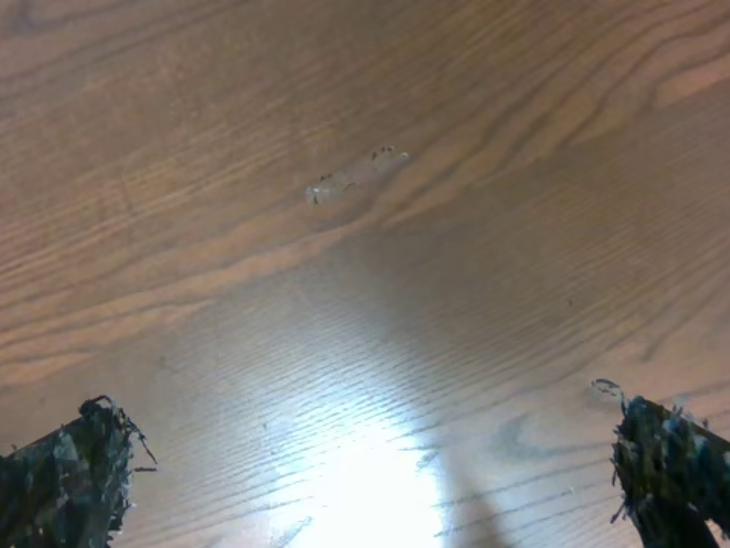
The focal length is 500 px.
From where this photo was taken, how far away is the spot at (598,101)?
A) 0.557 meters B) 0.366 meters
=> B
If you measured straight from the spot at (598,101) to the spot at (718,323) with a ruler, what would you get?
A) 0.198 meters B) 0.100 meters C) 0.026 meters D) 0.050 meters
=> A
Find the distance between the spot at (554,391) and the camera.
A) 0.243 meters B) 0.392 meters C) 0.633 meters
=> B
